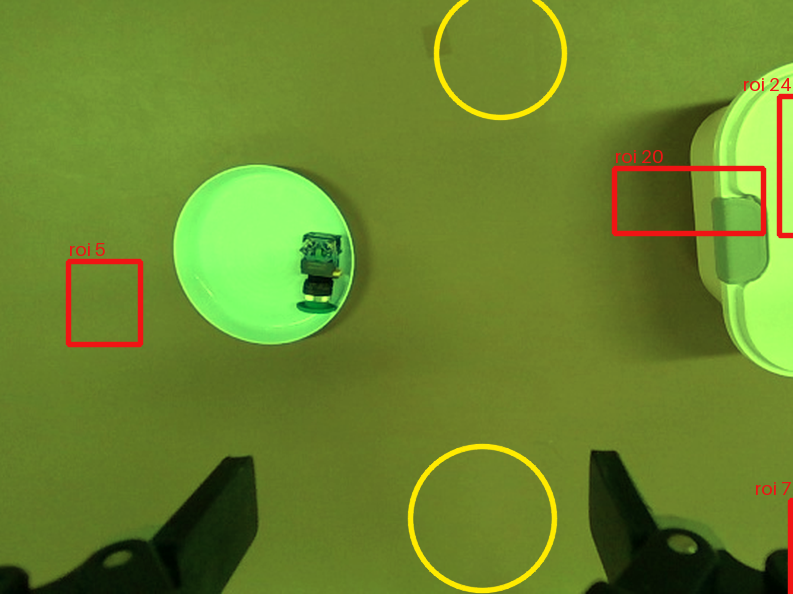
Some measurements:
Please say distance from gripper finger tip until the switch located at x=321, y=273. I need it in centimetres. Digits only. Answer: 41.2
